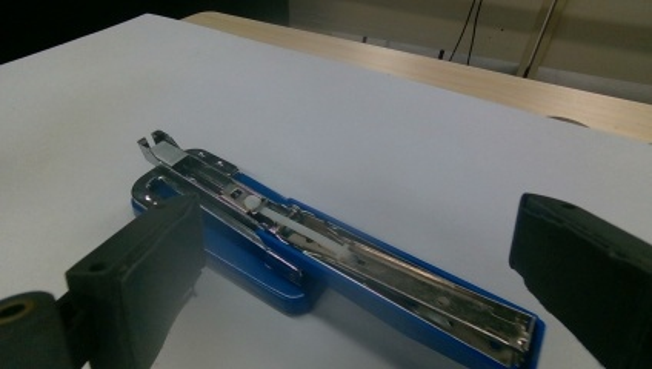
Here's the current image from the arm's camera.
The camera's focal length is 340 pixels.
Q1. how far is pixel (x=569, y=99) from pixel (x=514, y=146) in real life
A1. roughly 138 millimeters

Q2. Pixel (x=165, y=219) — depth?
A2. roughly 73 millimeters

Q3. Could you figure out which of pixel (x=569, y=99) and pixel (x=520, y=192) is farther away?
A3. pixel (x=569, y=99)

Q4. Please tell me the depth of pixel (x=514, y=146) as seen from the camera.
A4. roughly 230 millimeters

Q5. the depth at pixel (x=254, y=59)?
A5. roughly 353 millimeters

